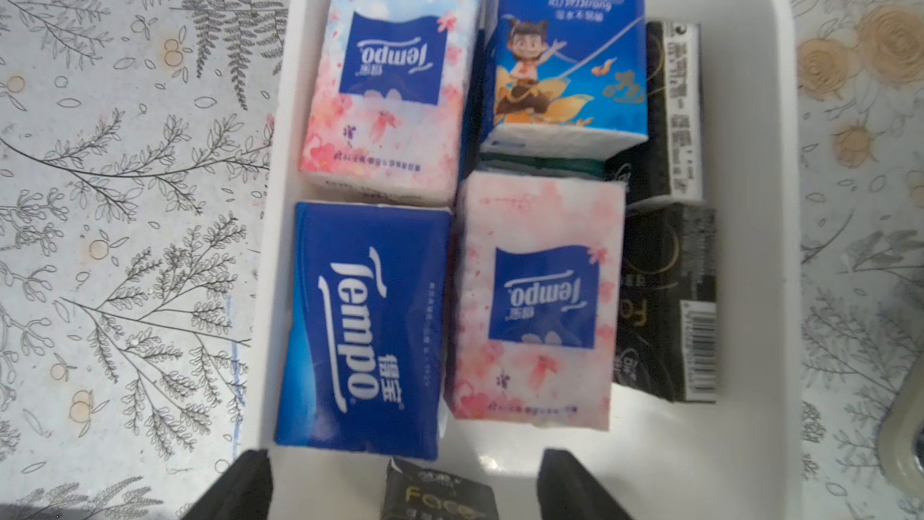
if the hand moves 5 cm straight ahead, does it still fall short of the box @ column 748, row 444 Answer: No
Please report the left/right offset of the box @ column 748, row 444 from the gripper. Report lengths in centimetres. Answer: Centering the tool tip on the box @ column 748, row 444 calls for a sideways translation of 11 cm to the right.
